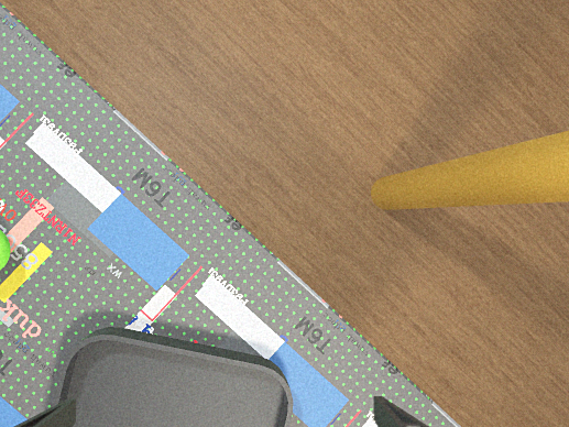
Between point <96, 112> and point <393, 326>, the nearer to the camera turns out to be point <96, 112>.
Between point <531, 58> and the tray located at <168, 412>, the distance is 4.5 feet.
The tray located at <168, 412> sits 1.3 feet from the camera.
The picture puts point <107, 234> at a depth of 1.3 feet.
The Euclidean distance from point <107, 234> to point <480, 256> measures 3.8 feet.
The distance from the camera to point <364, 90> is 4.3 feet.
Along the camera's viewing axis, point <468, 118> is 4.4 feet out.
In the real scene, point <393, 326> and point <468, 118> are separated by 2.0 feet, point to point.
